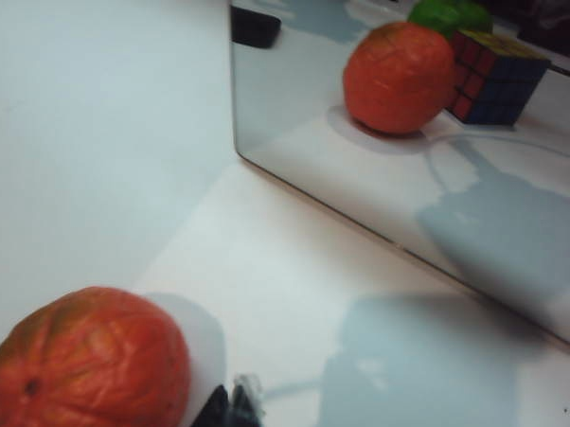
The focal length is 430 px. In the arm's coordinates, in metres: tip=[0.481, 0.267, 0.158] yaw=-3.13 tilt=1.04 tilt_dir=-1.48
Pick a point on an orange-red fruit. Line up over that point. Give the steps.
Orange-red fruit: pixel (87, 378)
Where the gripper would land: (284, 423)
Gap right in the image ≈ -0.057 m
Gap up in the image ≈ 0.009 m
Image right, in the arm's axes = (cos(yaw), sin(yaw)) = (cos(-3.13), sin(-3.13)) = (-1.000, -0.012)
Image up, in the arm's axes = (-sin(yaw), cos(yaw)) = (0.012, -1.000)
Move = gap right × image right + gap up × image up = -0.057 × (-1.000, -0.012) + 0.009 × (0.012, -1.000) = (0.057, -0.008) m
Target = tip + move = (0.481, 0.267) + (0.057, -0.008) = (0.538, 0.259) m
Distance to move = √(0.057² + (-0.008)²) = 0.058 m
Lined up to begin with (within 0.02 m)? 0.058 ≥ 0.02, so no
